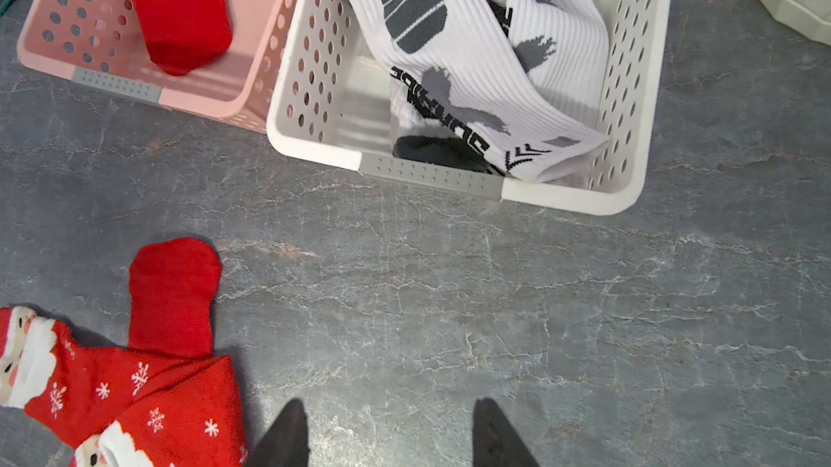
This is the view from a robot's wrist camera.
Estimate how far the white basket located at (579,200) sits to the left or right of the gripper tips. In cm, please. 9.6 cm right
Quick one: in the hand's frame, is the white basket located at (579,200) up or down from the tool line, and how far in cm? 0.3 cm up
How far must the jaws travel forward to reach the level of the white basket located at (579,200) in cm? roughly 11.4 cm
